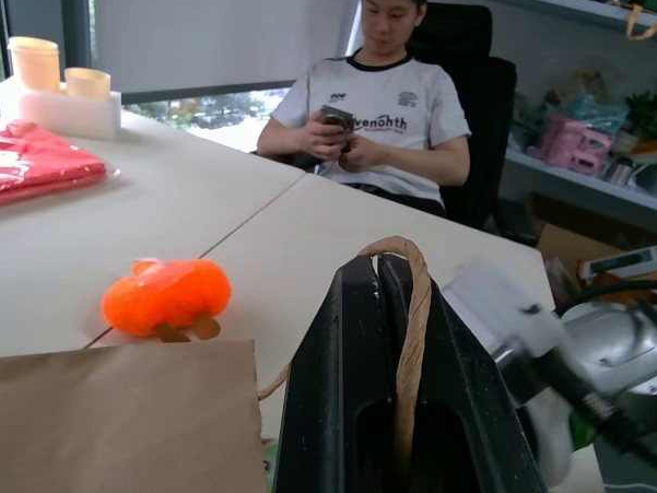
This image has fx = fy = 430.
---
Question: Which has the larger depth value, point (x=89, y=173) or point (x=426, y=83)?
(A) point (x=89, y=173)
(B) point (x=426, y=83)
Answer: B

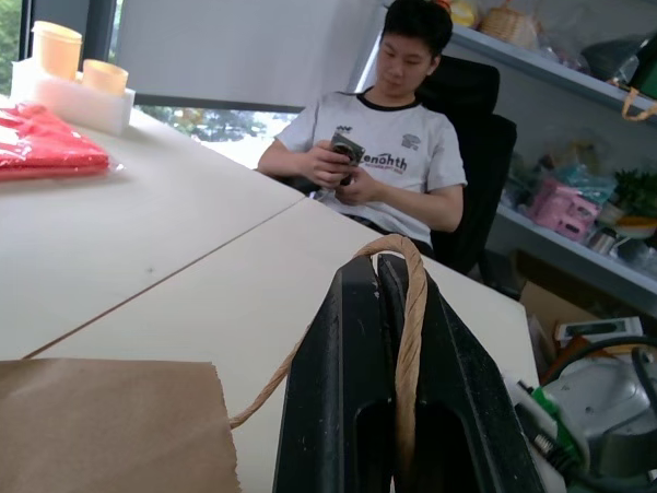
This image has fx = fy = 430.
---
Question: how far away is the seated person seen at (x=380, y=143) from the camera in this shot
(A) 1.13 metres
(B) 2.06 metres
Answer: A

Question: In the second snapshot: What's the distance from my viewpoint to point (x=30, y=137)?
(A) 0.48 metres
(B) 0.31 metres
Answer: A

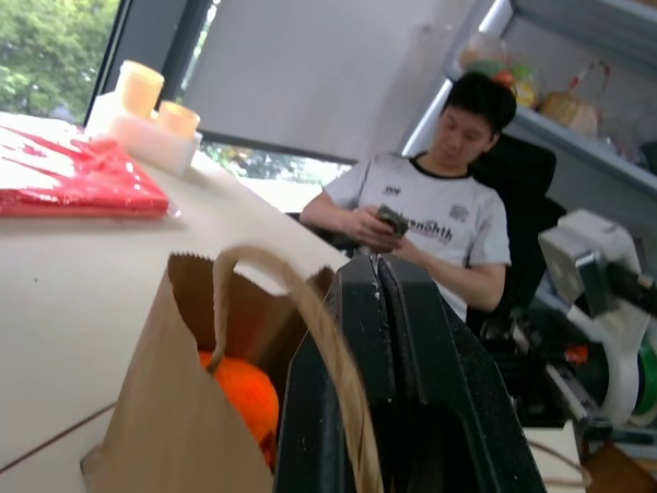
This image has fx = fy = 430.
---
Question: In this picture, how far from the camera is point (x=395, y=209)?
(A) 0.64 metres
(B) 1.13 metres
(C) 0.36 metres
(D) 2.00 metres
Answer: B

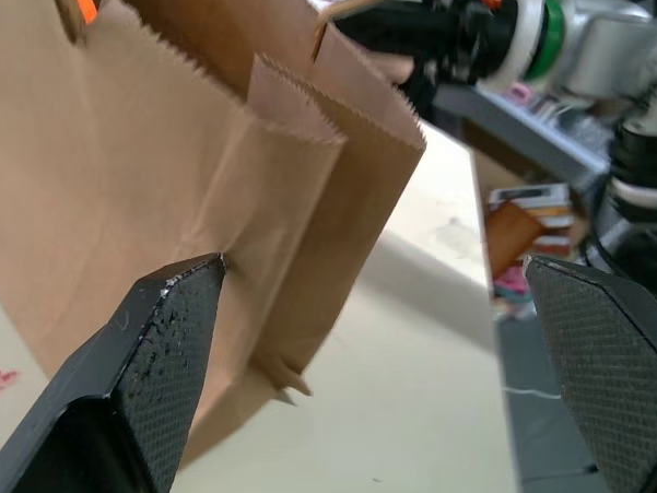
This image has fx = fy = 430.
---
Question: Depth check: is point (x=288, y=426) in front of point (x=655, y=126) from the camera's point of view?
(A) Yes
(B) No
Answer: A

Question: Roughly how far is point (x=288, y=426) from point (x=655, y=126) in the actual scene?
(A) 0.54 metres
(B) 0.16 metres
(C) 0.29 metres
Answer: C

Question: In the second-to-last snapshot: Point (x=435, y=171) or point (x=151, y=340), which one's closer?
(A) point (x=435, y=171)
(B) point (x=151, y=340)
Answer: B

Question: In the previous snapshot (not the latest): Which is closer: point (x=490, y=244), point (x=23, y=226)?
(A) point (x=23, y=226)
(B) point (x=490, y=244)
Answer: A

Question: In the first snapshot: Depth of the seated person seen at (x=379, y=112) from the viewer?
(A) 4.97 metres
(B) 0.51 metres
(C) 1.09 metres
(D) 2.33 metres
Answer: C

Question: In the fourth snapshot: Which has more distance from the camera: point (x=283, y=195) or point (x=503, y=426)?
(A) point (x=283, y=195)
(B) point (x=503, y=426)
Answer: B

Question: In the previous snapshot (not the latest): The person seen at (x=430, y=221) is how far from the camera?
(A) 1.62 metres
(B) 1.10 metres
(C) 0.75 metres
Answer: B

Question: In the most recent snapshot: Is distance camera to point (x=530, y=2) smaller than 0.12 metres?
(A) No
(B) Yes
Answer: A

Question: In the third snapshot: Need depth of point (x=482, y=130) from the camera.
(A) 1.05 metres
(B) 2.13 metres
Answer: A

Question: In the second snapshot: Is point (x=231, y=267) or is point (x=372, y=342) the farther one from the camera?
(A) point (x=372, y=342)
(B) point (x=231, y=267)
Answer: B

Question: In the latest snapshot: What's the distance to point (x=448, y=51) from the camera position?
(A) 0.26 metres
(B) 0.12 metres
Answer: A

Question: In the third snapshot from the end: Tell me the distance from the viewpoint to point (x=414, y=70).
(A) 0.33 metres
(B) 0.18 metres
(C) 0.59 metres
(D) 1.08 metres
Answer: D

